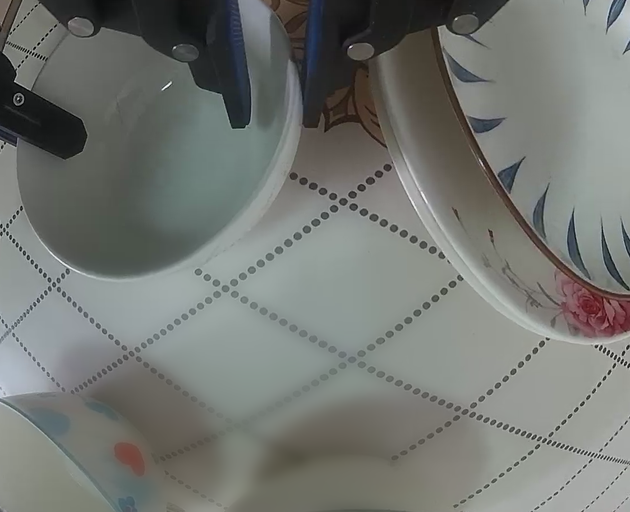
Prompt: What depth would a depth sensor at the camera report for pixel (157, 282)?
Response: roughly 14.7 cm

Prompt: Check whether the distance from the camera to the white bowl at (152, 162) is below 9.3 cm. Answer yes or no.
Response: no

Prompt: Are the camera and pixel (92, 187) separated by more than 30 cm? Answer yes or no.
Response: no

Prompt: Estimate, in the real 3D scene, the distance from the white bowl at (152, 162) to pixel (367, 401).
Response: roughly 14.2 cm

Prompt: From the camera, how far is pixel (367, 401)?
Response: roughly 14.2 cm

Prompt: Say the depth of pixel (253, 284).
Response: roughly 14.5 cm

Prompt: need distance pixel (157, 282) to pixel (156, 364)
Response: roughly 4.1 cm

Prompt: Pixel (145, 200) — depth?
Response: roughly 13.2 cm

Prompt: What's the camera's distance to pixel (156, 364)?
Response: roughly 14.8 cm

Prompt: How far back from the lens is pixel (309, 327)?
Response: roughly 14.3 cm

